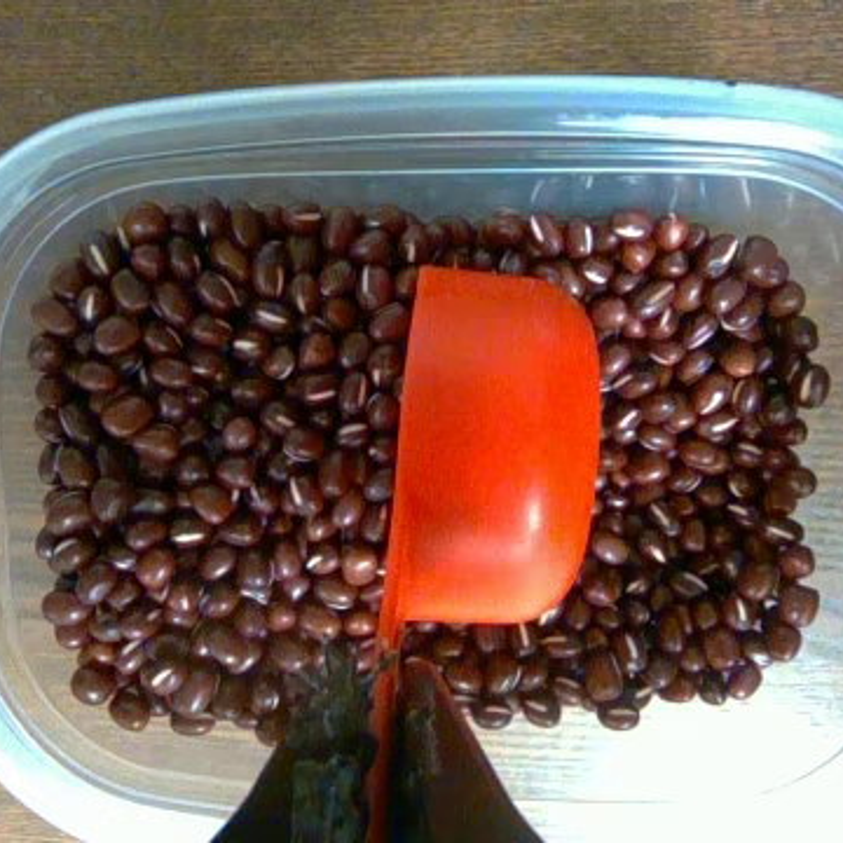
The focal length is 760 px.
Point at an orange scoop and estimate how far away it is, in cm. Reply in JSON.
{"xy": [499, 422], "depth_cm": 10.6}
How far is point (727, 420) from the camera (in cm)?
13.4
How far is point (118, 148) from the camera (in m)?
0.111
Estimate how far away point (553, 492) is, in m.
0.107
